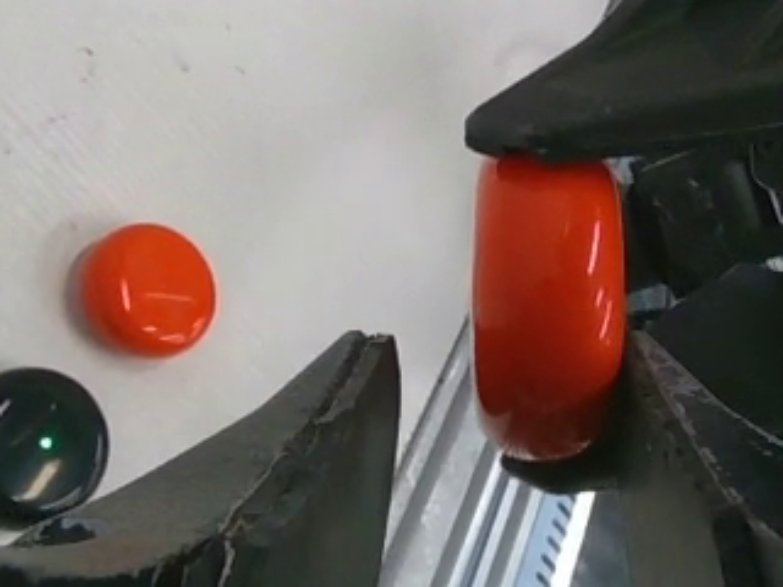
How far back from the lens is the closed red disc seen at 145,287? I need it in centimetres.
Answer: Roughly 33.0cm.
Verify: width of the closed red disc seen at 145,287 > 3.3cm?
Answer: Yes
